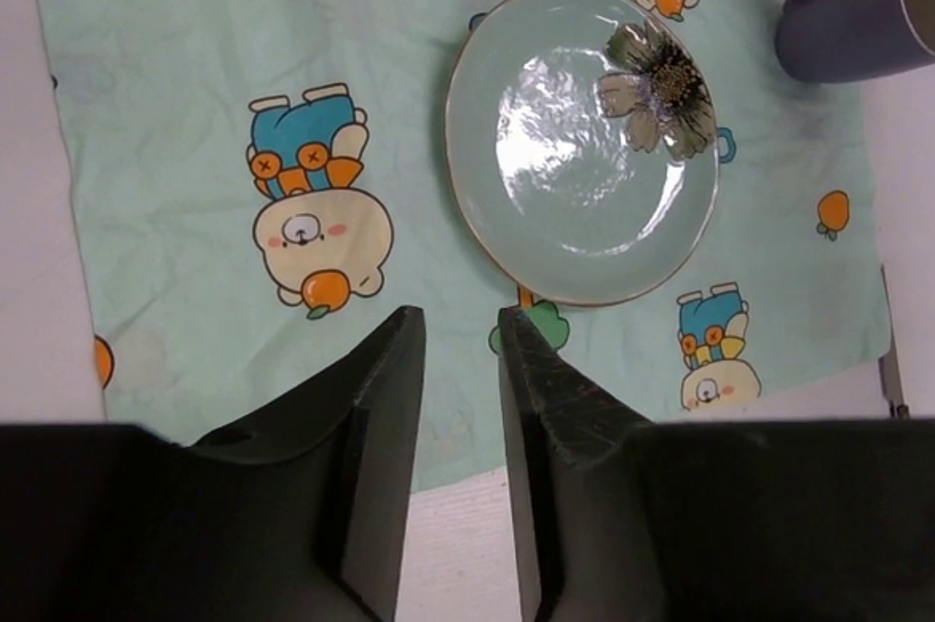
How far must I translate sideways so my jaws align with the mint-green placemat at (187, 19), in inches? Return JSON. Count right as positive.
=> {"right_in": -6}
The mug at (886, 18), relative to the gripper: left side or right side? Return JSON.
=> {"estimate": "right"}
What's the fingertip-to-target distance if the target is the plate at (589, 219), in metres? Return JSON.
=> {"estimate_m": 0.26}
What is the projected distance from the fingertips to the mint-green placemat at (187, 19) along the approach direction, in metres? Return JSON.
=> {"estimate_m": 0.20}
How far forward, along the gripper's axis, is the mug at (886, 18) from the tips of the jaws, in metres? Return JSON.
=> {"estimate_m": 0.28}
